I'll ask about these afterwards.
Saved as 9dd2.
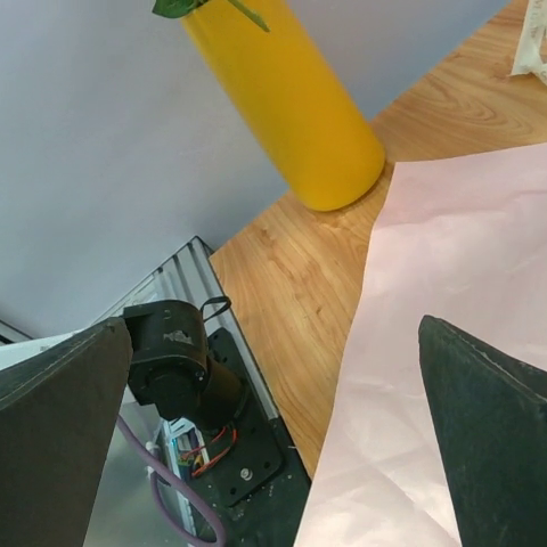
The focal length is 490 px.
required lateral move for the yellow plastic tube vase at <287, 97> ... right
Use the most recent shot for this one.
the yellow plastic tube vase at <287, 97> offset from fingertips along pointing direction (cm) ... 37
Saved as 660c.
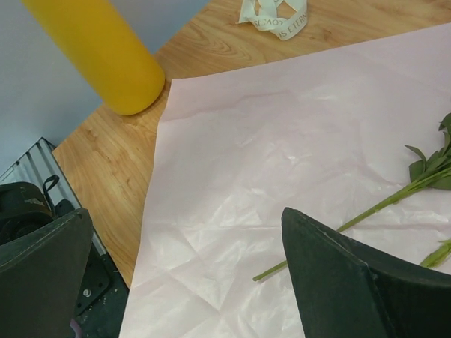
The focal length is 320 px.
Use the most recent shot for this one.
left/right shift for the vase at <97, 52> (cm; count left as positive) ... 13
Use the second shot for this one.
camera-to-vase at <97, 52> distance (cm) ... 49
